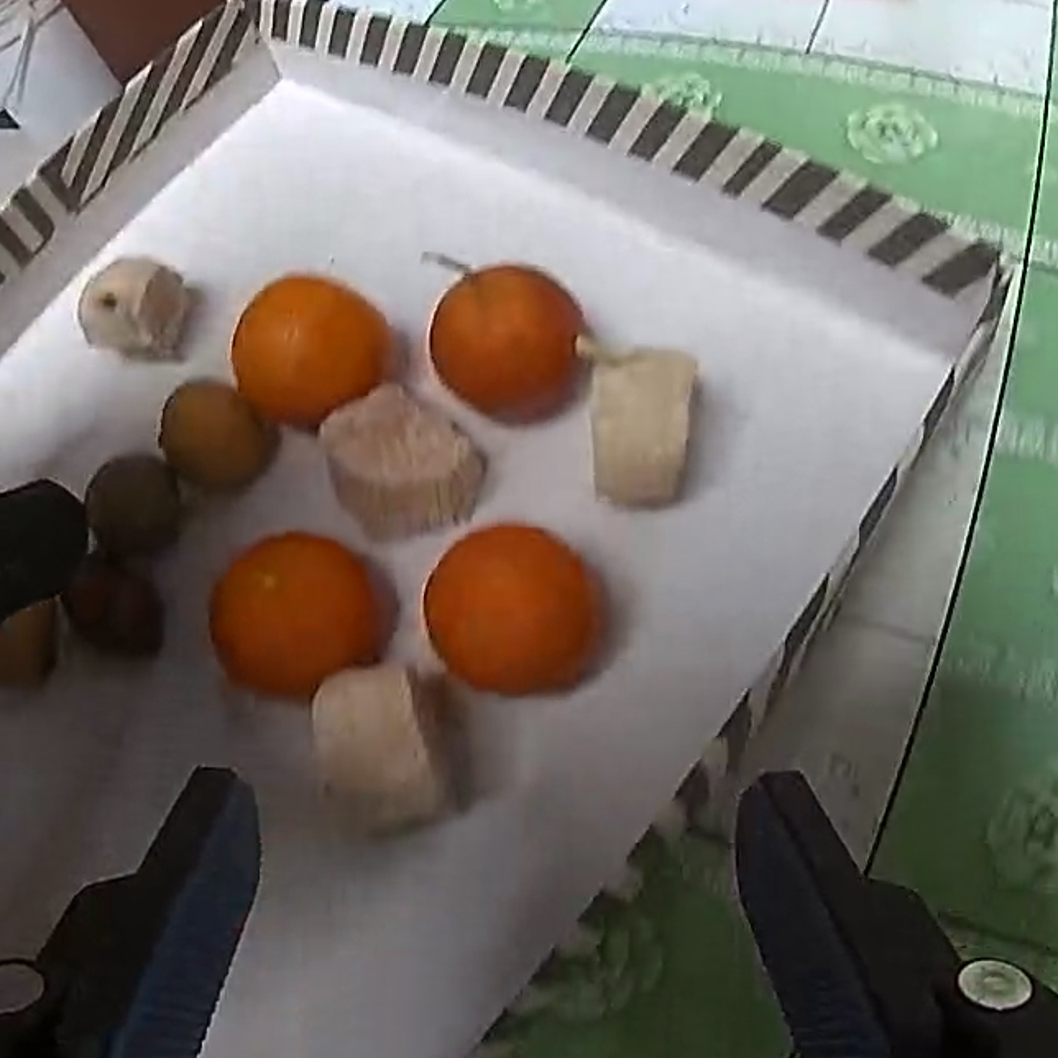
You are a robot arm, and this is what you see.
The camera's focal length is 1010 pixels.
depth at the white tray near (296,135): 27.5 centimeters
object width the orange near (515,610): 3.1 centimeters
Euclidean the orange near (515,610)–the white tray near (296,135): 17.6 centimeters
